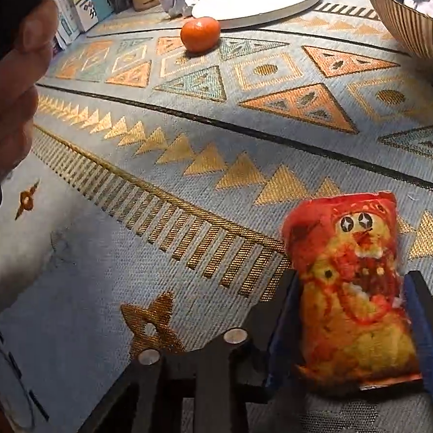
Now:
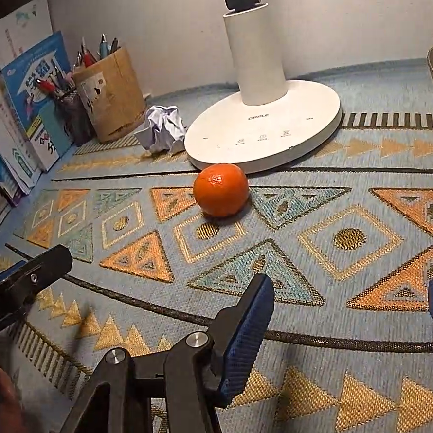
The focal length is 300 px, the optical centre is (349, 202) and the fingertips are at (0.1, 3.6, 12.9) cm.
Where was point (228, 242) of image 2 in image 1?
[191, 66]
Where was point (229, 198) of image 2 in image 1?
[202, 39]
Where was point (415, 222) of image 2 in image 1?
[319, 68]
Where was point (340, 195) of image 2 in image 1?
[279, 46]
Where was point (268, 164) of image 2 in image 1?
[241, 23]
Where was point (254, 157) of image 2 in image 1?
[232, 17]
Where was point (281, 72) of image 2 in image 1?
out of view
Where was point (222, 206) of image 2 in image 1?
[195, 43]
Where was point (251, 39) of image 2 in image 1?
out of view
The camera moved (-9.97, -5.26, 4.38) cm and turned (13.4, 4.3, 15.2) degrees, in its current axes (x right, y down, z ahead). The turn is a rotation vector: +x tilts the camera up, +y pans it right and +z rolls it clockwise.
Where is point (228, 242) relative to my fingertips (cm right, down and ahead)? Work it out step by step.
Same point in image 1: (191, 66)
Lens distortion: too large to triangulate
Estimated depth ≈ 18.5 cm
Right of the camera ≈ -7.9 cm
Down from the camera ≈ 2.6 cm
From the fingertips = (right, down, depth) − fingertips = (-7.9, 2.6, 18.5) − (0.1, 3.6, 12.9) = (-8.0, -1.0, 5.6) cm
Between the fingers? no
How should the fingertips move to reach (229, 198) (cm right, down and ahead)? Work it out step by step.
Same point in image 1: (202, 39)
Lens distortion: too large to triangulate
Estimated depth ≈ 18.7 cm
Right of the camera ≈ -7.9 cm
Down from the camera ≈ -0.3 cm
From the fingertips = (right, down, depth) − fingertips = (-7.9, -0.3, 18.7) − (0.1, 3.6, 12.9) = (-8.0, -3.9, 5.8) cm
Between the fingers? no
